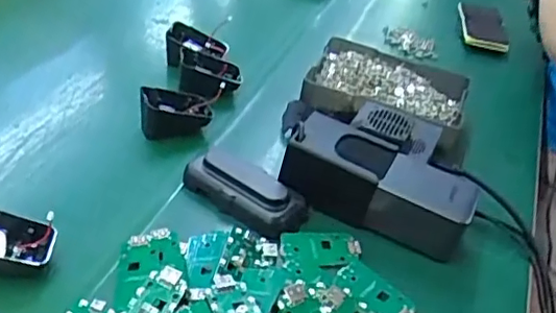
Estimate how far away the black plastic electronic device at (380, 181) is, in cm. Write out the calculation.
Edge pixels: (289, 134), (475, 212)
Actual size ≈ 17.9 cm
Size in pixels = √((475 - 289)² + (212 - 134)²) = 202 px
Focal length ≈ 610 px
Depth = focal length · actual size / size in pixels = 610 · 17.9 / 202 = 54.1 cm
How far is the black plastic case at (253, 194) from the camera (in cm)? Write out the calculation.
Edge pixels: (189, 161), (301, 226)
Actual size ≈ 10.9 cm
Size in pixels = √((301 - 189)² + (226 - 161)²) = 129 px
Depth = focal length · actual size / size in pixels = 610 · 10.9 / 129 = 51.5 cm
